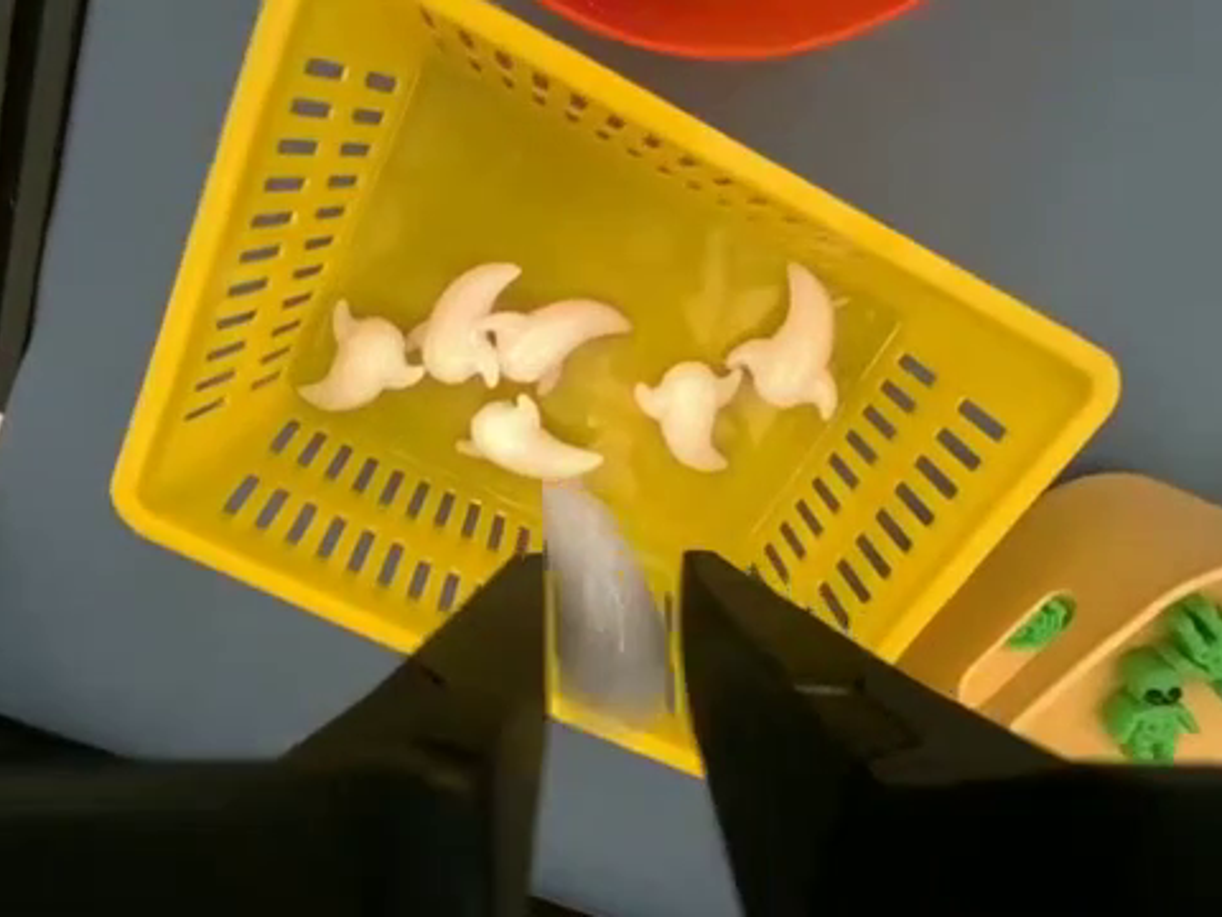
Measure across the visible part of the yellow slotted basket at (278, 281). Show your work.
Actual span ~ 15.0 cm
Edge pixels: (198, 219), (975, 564)
Apparent span = sqrt((975 - 198)**2 + (564 - 219)**2) = 850 px
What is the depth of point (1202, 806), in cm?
3.4
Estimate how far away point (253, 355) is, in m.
0.174
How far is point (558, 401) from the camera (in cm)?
20.1
